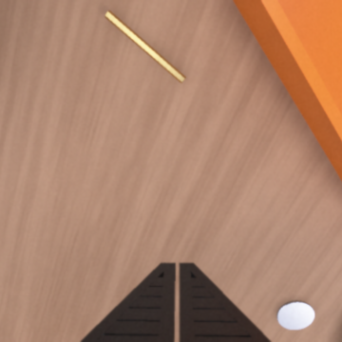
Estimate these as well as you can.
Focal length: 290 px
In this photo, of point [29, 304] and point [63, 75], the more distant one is point [29, 304].
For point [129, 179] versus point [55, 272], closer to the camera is point [129, 179].
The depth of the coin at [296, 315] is 19.0 cm.
